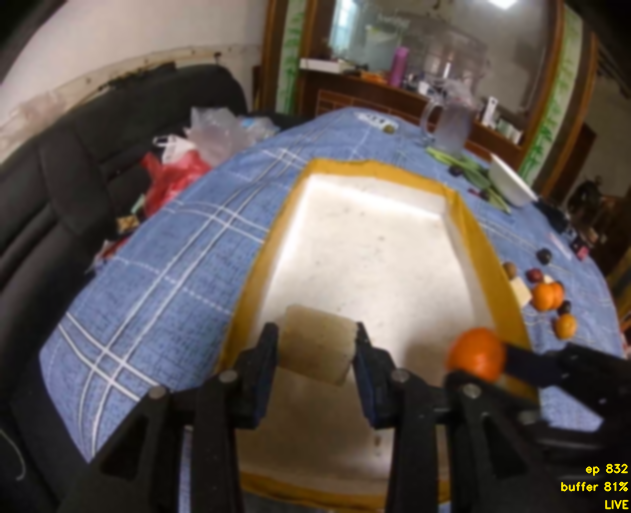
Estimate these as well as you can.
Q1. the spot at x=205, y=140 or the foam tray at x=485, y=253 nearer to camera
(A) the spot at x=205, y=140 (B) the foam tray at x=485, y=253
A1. B

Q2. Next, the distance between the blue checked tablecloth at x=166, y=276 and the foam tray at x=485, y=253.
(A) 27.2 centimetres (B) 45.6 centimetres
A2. A

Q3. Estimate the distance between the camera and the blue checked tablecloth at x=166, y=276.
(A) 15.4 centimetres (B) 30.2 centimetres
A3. A

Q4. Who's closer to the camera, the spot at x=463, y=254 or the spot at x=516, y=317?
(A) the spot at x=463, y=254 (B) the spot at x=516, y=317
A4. B

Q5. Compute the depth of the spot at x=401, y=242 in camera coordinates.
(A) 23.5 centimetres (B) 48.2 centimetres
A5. A

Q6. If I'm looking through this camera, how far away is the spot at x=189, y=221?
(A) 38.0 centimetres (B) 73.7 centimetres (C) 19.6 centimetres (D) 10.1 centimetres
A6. C

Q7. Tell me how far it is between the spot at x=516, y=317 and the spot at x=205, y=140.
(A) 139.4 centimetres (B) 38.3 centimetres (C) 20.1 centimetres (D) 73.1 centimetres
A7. D

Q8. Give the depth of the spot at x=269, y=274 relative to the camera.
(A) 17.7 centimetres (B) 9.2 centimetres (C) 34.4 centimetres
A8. A

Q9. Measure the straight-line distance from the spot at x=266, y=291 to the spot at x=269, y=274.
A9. 1.3 centimetres

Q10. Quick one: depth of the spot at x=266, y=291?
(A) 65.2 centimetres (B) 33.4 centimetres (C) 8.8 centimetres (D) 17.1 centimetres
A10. D

